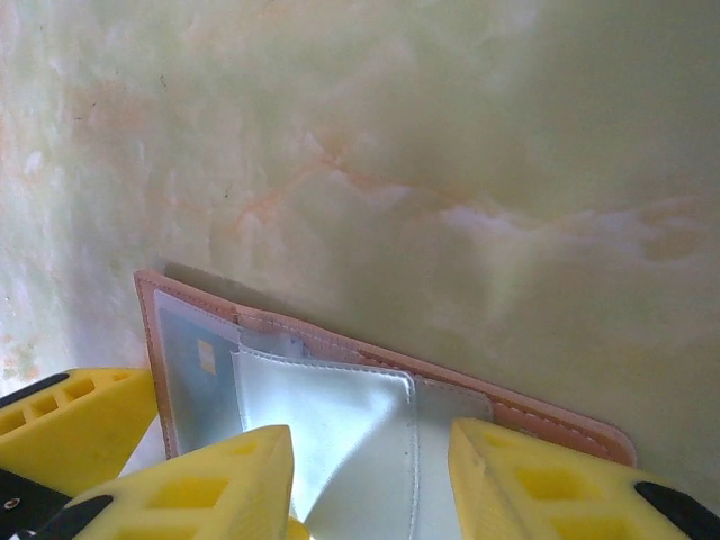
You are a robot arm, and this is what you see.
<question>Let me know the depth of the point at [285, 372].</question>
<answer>Roughly 11.9 cm.</answer>
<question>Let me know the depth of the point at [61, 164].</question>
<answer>Roughly 19.7 cm.</answer>
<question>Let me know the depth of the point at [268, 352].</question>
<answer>Roughly 12.1 cm.</answer>
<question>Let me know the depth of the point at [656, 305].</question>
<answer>Roughly 6.9 cm.</answer>
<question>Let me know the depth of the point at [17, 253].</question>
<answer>Roughly 26.9 cm.</answer>
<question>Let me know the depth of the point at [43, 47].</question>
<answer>Roughly 18.0 cm.</answer>
